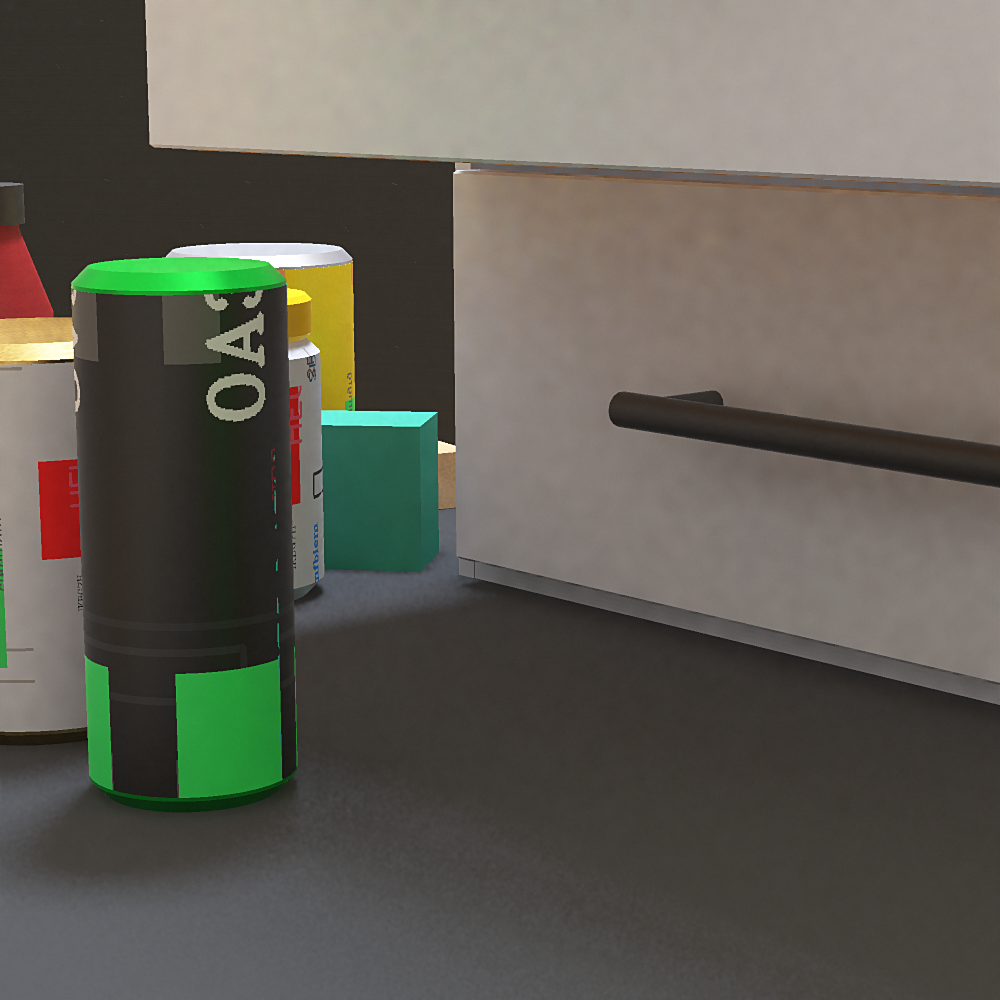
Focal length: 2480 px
(1) How far does the spot at pixel (449, 521) lie from the point of view of this shot in centimeters?
Solution: 99.2 cm
(2) Estimate, in the real 3D scene, the distance from the spot at pixel (739, 308) to the can near (186, 530). (in centimeters)
Solution: 22.5 cm
(3) Depth to the can near (186, 530), please. (in centimeters)
Solution: 59.8 cm
(4) Estimate the distance between the camera and the spot at pixel (489, 299). (in centimeters)
Solution: 84.2 cm
(5) How much distance separates the camera from the spot at pixel (33, 290) in centimeters?
Solution: 82.9 cm
(6) What's the distance to the spot at pixel (46, 690) from the camera position in centimeters?
Solution: 66.9 cm
